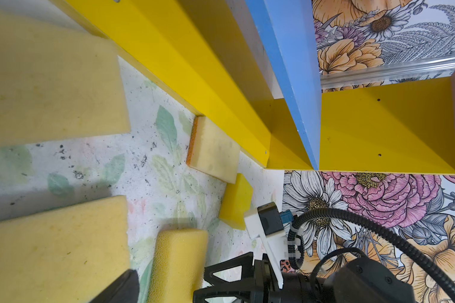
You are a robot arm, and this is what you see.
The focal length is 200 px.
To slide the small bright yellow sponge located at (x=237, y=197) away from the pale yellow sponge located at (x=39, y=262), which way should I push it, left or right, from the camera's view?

Right.

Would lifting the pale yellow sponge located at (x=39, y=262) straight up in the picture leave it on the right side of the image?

No.

